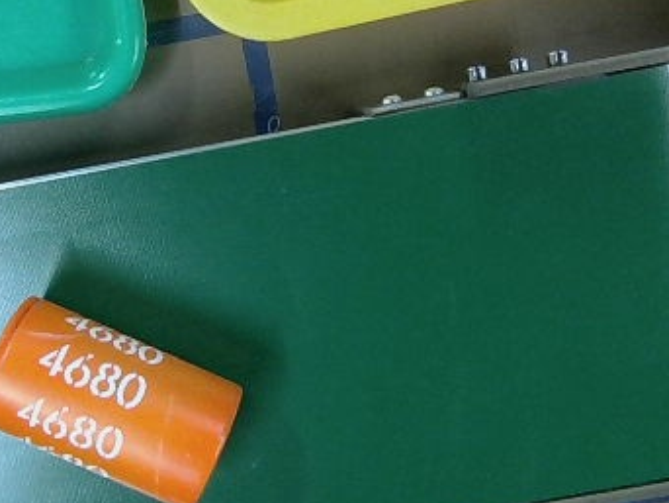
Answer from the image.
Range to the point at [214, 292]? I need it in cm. 32.0
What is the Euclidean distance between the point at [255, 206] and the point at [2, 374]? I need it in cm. 10.1
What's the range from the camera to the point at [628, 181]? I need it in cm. 32.1
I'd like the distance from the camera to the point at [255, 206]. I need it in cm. 31.5
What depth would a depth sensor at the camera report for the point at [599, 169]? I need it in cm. 31.9
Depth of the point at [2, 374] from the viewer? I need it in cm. 29.3
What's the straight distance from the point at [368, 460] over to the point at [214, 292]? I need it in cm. 8.3
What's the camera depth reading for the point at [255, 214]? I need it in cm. 31.6
